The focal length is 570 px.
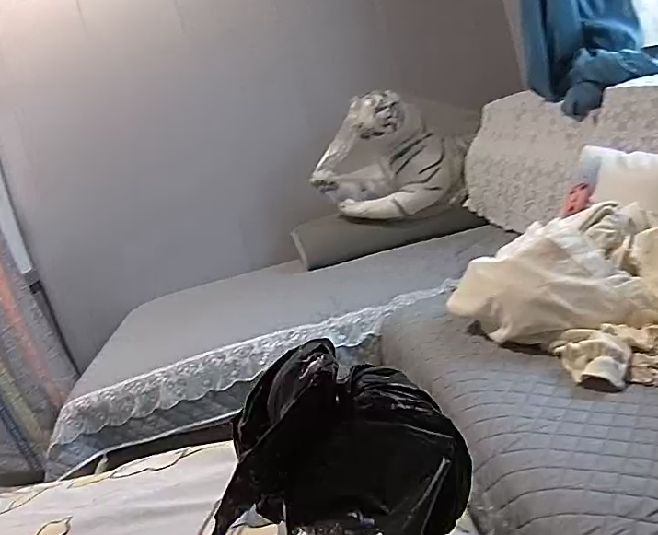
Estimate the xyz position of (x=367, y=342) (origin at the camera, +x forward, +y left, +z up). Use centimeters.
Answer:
(144.7, -9.9, -19.1)

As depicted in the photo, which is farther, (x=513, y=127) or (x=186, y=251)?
(x=186, y=251)

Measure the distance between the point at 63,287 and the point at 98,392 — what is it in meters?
1.049

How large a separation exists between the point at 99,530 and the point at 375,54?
2189 mm

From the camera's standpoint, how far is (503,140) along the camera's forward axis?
1.974 metres

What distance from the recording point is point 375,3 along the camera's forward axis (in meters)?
2.279

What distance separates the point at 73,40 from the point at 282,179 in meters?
1.135

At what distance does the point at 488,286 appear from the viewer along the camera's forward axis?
1.043 metres

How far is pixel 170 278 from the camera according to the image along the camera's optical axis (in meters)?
2.379

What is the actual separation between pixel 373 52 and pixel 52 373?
71.40 inches

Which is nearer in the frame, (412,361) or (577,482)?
(577,482)

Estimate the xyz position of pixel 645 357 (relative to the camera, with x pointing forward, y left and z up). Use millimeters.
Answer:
(790, -500, -124)

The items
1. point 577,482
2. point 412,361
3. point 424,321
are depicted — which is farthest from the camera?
point 424,321

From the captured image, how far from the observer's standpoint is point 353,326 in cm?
146.4

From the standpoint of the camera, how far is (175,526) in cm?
52.2

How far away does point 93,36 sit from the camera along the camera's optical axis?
2.145 m

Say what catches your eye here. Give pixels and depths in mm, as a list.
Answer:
- crumpled black plastic bag (355, 458): 113 mm
- plush tiger (387, 154): 2171 mm

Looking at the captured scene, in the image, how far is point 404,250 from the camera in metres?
2.058
